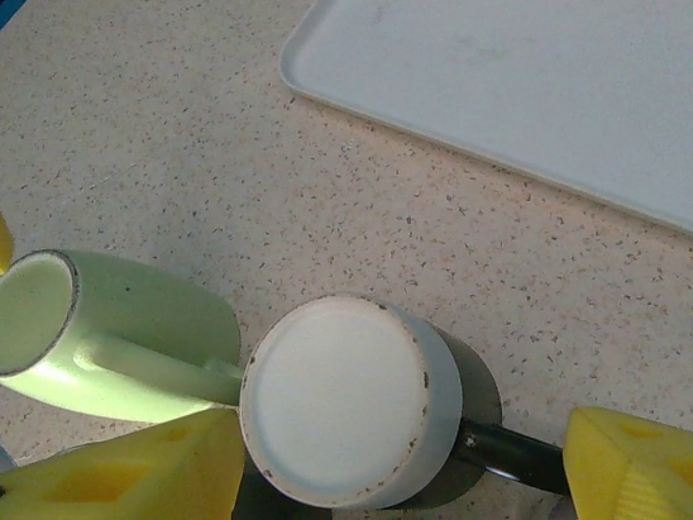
Which direction, right or left, would a camera pan that heads away from the green mug?

Right.

Suppose another picture is butted against this photo's right edge. Is the green mug nearer that shared border than the opposite edge?

No.

With sorted(objs, key=lambda o: o.x), would the tray seen at (622, 72) appear before or after a detection at the image's centre column?

After.

